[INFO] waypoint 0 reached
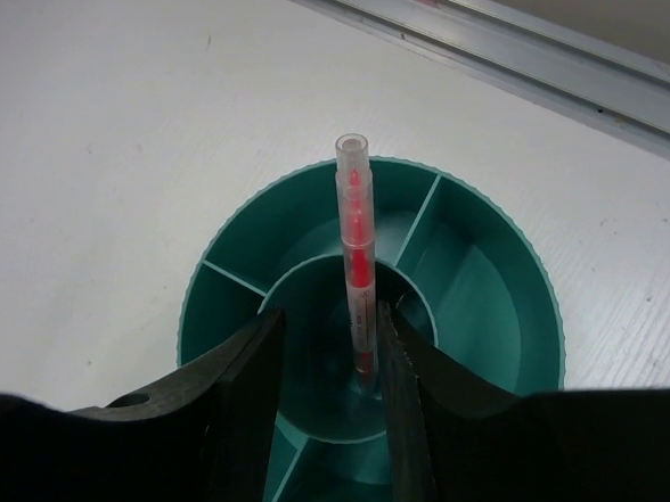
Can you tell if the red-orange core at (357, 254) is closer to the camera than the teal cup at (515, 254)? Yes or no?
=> Yes.
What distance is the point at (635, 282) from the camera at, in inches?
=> 9.2
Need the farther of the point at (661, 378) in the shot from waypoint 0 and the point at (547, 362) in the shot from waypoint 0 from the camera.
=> point at (661, 378) in the shot from waypoint 0
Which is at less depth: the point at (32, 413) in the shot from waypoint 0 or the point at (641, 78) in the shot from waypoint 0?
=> point at (32, 413) in the shot from waypoint 0
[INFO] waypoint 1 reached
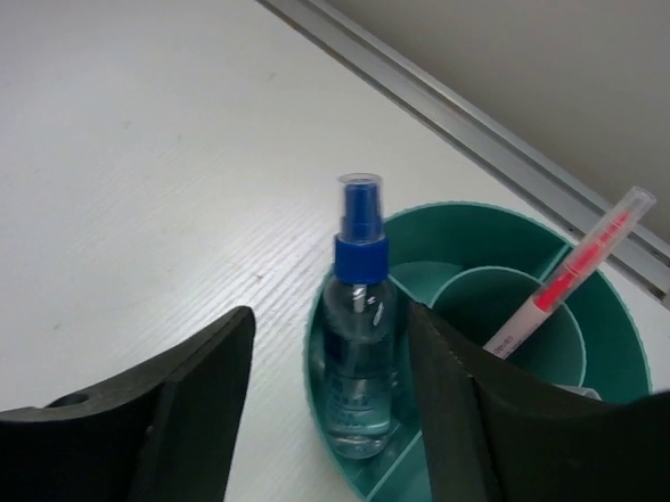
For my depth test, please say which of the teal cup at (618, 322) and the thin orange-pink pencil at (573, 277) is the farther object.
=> teal cup
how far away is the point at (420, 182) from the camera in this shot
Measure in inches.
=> 13.0
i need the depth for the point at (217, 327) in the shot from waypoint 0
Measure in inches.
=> 8.1
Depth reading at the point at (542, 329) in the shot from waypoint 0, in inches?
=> 6.7
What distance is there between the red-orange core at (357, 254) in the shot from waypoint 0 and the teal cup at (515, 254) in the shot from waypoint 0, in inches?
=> 3.1
